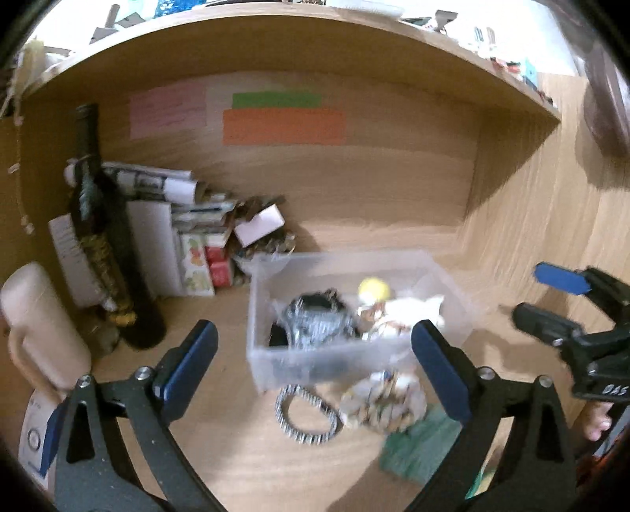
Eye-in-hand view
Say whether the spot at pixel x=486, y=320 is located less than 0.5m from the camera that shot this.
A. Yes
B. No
A.
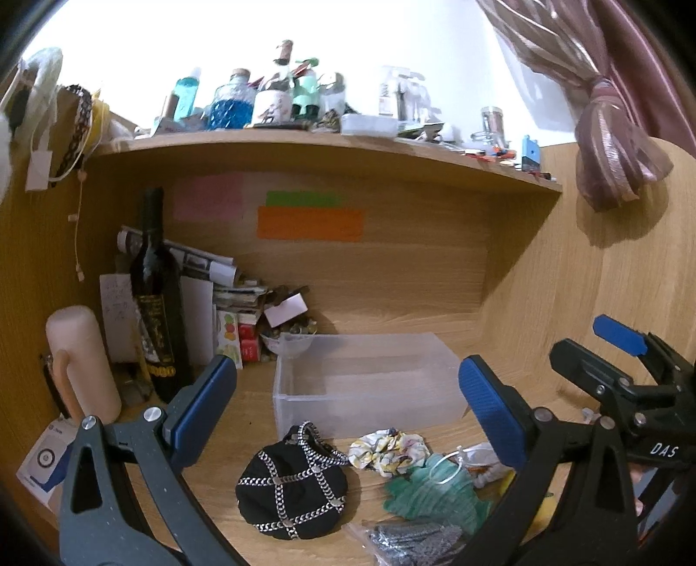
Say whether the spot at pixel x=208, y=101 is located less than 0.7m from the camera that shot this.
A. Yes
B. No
A.
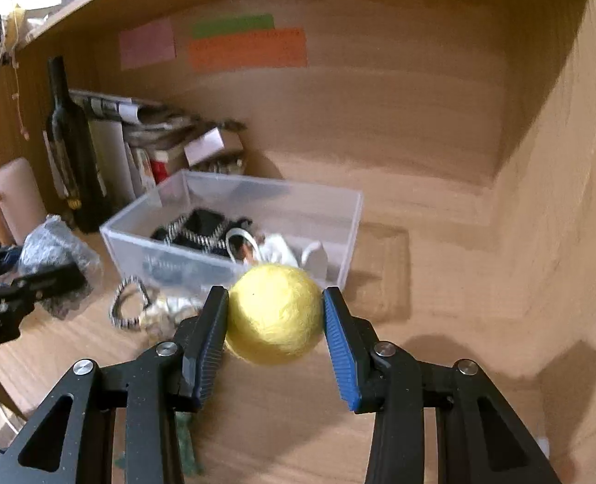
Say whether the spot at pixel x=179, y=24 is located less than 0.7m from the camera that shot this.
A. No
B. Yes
B.
